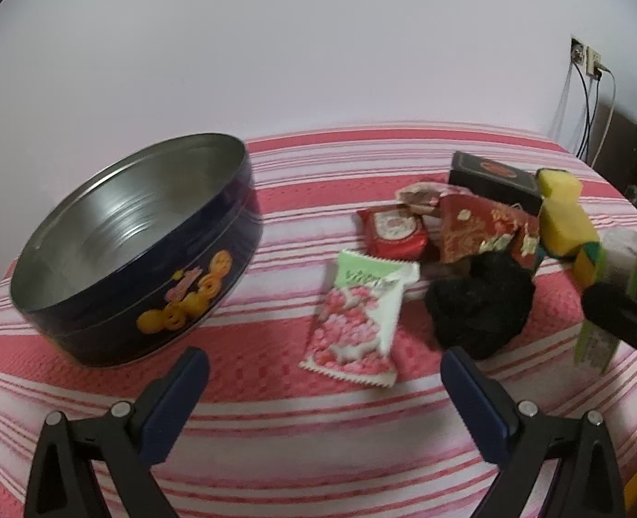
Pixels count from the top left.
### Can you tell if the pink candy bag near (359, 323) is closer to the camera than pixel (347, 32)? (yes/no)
yes

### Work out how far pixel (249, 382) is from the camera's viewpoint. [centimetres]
around 14.6 centimetres

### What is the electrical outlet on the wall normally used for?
Supplying power to plugged-in devices

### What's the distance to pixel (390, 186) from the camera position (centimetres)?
around 29.1 centimetres

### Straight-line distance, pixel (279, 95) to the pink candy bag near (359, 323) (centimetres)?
around 38.7 centimetres

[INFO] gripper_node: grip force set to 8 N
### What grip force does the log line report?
8 N

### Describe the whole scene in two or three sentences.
A large, dark blue round tin with a picture of cookies on its side sits tilted and open at the left. To its right are several small wrapped packets, a dark box, a crumpled black item and some yellow sponge-like blocks, all on a pink, red and white striped cloth. Two dark gripper fingers reach in from the bottom, and a plain pale wall with plugged-in cables is behind.

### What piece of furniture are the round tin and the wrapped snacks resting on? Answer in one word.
Table

